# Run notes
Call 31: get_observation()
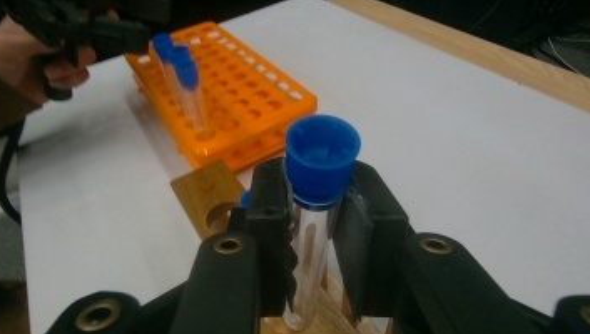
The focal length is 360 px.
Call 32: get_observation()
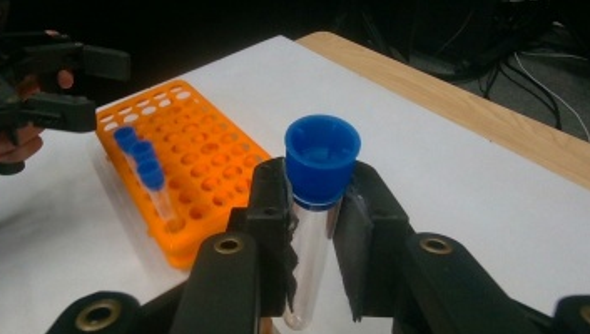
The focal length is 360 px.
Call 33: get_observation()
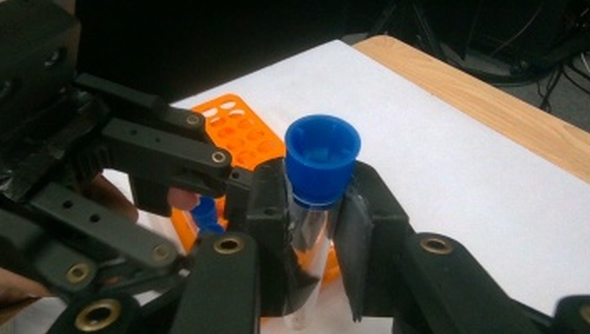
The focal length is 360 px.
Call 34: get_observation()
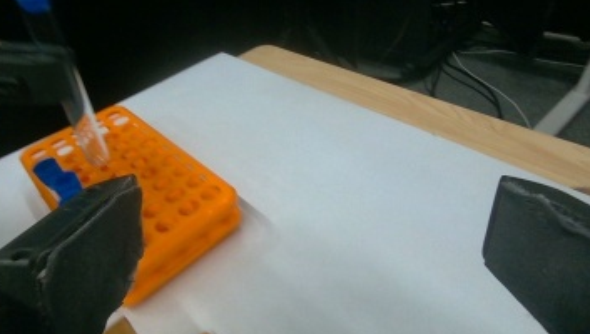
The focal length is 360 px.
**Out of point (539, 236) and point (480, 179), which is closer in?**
Point (539, 236) is in front.

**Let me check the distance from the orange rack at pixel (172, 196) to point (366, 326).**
Just about 18.8 cm.

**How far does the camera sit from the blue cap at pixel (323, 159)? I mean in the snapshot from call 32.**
Close to 7.3 cm.

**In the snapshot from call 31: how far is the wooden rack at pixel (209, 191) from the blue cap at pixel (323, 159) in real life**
About 14.3 cm, straight-line.

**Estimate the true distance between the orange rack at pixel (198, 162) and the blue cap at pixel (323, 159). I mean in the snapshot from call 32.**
Best guess: 28.6 cm.

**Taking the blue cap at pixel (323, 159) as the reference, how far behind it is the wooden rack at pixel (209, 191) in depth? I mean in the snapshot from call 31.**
Something like 13.1 cm.

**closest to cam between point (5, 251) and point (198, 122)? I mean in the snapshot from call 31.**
Point (198, 122).

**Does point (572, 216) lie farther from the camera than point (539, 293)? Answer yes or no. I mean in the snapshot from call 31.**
yes

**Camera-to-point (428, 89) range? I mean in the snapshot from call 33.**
Roughly 50.5 cm from the viewpoint.

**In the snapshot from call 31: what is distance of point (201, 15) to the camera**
About 108.7 cm.

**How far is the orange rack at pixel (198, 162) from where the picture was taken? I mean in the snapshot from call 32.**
It's roughly 34.1 cm from the lens.

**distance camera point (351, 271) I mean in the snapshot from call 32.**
Around 8.2 cm.

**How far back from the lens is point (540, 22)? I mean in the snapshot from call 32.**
It's about 176.1 cm away.

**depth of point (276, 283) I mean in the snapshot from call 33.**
Roughly 7.9 cm from the viewpoint.

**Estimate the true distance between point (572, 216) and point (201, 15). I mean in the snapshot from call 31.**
That's roughly 106.7 cm.

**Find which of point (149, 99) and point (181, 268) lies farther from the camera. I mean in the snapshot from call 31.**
Point (149, 99) is deeper.

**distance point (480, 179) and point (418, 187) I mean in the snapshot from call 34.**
approx 5.9 cm

